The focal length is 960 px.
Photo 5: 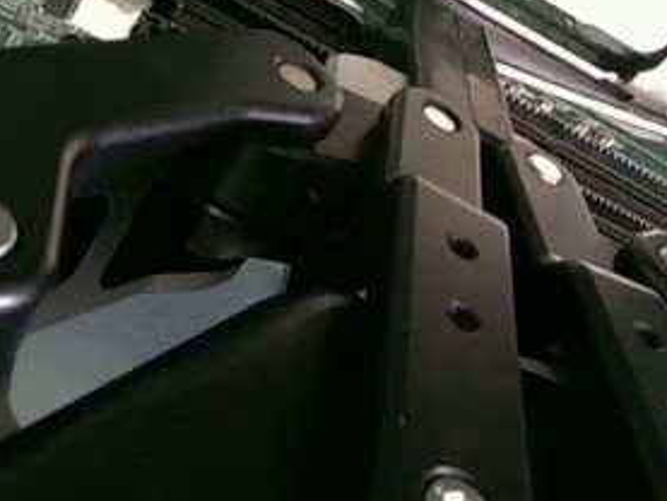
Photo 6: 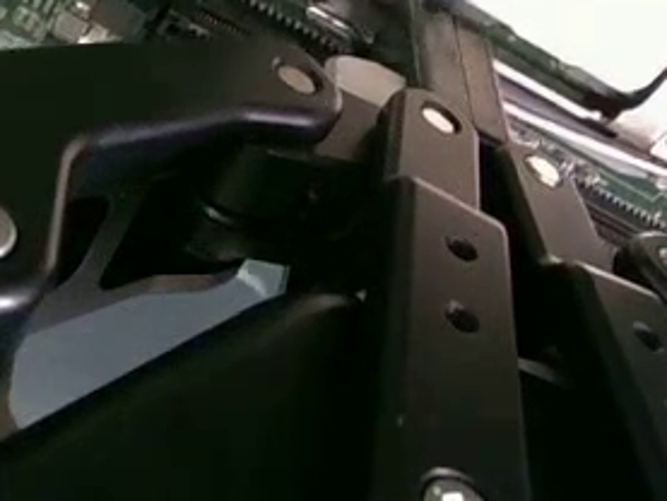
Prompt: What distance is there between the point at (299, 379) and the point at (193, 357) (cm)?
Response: 0.9 cm

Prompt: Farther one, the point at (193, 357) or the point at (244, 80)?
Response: the point at (244, 80)

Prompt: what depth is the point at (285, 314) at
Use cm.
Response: 8.7 cm

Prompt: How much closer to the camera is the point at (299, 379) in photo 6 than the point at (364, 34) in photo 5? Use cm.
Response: 7.8 cm

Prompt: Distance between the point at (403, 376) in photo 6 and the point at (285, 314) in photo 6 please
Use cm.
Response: 1.6 cm

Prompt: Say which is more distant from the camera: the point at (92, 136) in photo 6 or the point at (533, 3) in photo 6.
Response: the point at (533, 3) in photo 6

